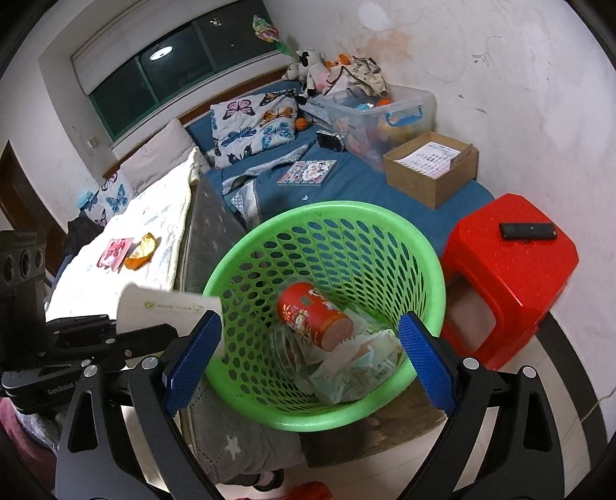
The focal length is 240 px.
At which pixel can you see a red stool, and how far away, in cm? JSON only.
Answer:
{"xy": [508, 277], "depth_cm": 31.6}

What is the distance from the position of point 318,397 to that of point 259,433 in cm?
10.1

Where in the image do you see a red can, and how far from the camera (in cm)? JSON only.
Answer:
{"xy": [312, 315], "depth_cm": 30.5}

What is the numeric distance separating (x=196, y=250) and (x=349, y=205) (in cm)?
23.4

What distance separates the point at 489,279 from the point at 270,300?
0.40 metres

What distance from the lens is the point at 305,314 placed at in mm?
312

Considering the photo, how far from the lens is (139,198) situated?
1.777ft

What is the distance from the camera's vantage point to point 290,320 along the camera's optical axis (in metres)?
0.33

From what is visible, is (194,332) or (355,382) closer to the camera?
(194,332)

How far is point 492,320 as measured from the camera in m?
0.45

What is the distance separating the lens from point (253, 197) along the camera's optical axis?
3.107 ft

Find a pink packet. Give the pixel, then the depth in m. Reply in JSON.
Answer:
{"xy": [114, 252], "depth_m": 0.334}

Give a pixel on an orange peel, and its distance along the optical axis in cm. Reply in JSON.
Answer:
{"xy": [143, 251], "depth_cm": 32.6}

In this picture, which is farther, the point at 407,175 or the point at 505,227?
the point at 407,175

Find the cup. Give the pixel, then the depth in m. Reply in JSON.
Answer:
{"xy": [169, 308], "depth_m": 0.144}

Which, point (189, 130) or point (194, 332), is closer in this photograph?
point (194, 332)

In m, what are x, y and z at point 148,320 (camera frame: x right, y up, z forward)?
(-0.110, -0.049, 0.130)

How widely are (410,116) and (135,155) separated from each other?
1726 mm

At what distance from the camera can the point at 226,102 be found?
51.15 inches

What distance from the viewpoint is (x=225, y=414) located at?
18.7cm

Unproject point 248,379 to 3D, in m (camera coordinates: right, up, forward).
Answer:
(-0.069, -0.147, 0.232)

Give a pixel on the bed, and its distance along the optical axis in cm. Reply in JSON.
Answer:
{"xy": [347, 185], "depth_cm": 79.5}

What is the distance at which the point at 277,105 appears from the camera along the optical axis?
1.32 metres
